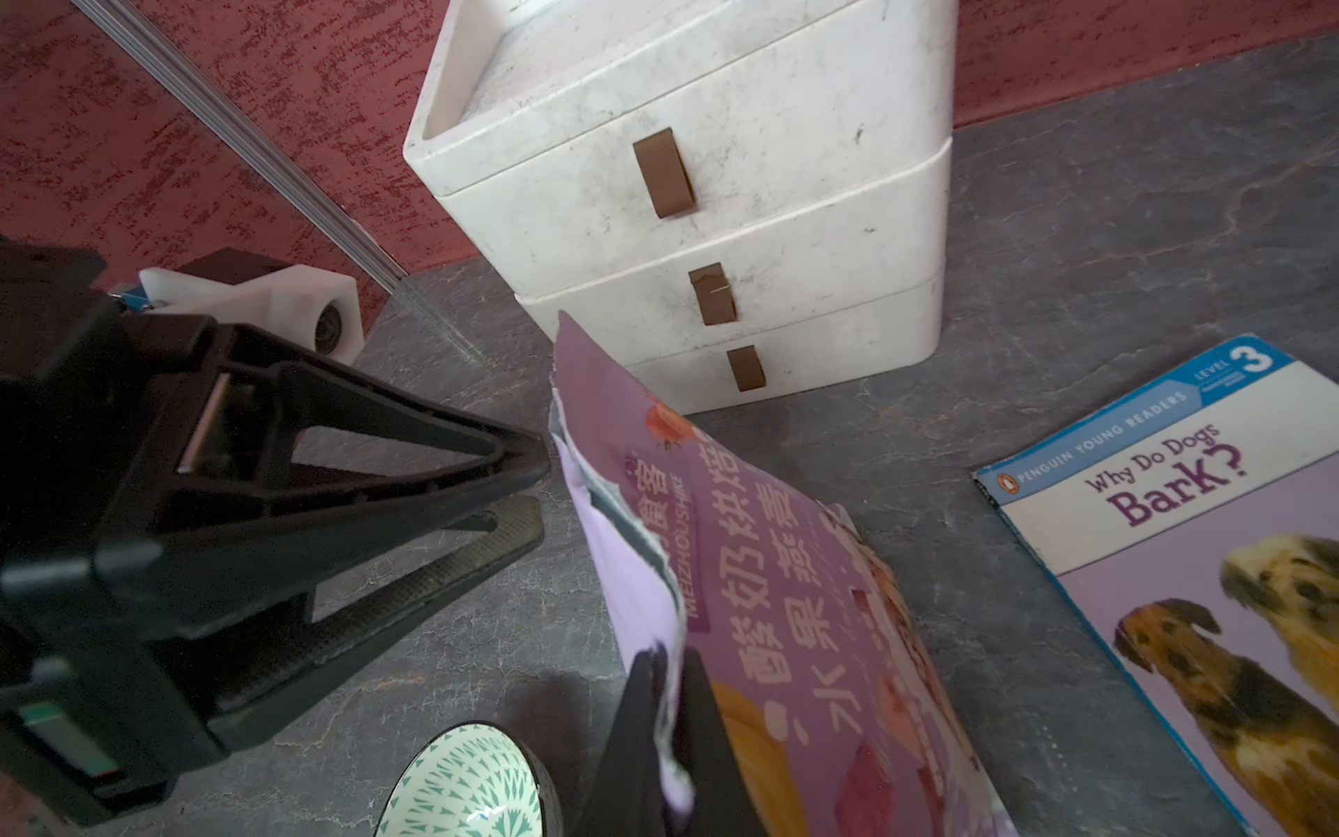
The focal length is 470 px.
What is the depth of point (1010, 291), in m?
0.346
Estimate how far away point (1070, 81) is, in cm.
43.1
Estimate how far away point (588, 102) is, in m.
0.214
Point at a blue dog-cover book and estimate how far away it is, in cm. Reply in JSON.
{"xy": [1196, 580], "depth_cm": 22.3}
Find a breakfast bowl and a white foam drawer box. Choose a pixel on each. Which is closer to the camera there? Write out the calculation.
Breakfast bowl: pixel (471, 786), depth ≈ 29.3 cm
White foam drawer box: pixel (724, 144), depth ≈ 22.7 cm
Comparison: 22.7 < 29.3
Closer to the camera: white foam drawer box
